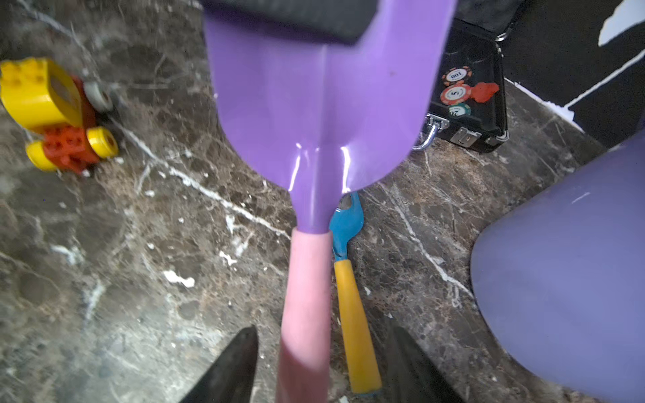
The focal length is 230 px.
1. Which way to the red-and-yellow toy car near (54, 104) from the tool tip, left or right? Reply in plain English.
My answer: left.
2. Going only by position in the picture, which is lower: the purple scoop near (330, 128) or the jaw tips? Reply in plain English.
The jaw tips are lower in the picture.
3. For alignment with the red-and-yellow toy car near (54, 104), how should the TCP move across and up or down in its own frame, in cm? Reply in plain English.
In the tool frame, pointing the fingers straight at the red-and-yellow toy car near (54, 104) calls for a shift of 23.3 cm left and 7.5 cm up.
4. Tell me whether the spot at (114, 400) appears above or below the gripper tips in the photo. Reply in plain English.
The spot at (114, 400) appears below the gripper tips in the photo.
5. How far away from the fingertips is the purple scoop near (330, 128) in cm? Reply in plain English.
Something like 7.9 cm.
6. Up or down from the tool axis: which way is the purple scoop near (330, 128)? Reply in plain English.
In the gripper's frame, the vertical direction toward the purple scoop near (330, 128) is up.
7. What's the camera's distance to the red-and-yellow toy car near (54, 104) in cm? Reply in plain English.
The red-and-yellow toy car near (54, 104) sits about 19.7 cm away.
